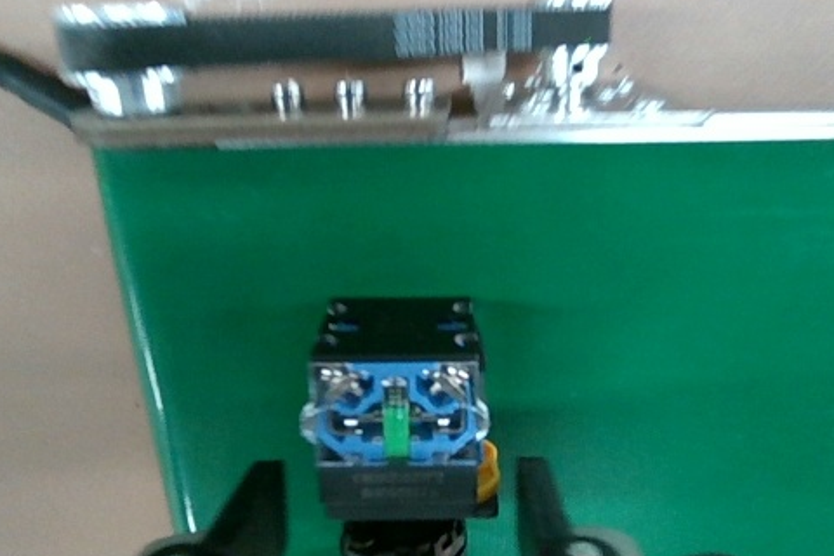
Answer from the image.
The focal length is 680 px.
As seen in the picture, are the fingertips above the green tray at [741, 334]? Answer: No
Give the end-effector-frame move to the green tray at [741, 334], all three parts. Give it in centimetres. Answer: Right by 8.0cm, up by 4.0cm, back by 0.3cm
